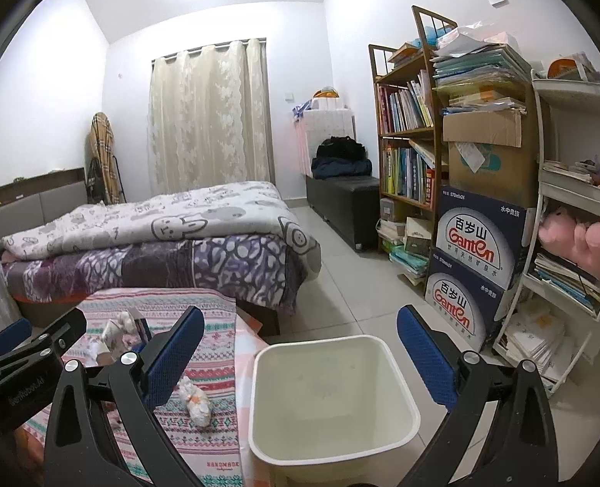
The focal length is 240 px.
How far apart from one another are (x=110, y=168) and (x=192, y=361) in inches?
113.72

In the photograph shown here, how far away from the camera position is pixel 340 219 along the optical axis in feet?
5.052

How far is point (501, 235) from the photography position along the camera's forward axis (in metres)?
0.478

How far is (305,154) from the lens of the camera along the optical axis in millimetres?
2175

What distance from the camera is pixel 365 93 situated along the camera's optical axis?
1663mm

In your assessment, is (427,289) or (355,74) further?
(355,74)

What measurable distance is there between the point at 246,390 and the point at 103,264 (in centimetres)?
69.1

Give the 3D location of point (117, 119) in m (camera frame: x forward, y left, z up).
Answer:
(2.038, 2.339, 1.581)

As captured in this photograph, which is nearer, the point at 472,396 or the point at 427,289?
the point at 472,396

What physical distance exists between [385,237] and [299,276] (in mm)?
669

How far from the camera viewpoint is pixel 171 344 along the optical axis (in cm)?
7.7

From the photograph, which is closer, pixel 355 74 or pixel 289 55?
pixel 355 74

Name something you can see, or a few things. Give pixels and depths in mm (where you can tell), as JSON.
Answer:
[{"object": "black bench", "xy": [344, 207], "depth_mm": 1415}, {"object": "white rack", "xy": [570, 194]}, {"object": "white bin", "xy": [329, 400], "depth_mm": 443}, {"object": "bookshelf", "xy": [410, 153], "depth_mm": 966}]

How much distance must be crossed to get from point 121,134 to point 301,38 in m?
2.523

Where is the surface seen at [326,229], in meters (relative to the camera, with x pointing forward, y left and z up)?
(1.867, -0.205, 0.108)

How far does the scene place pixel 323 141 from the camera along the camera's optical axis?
6.670 ft

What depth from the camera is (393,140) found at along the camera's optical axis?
41.88 inches

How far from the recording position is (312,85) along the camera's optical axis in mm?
2308
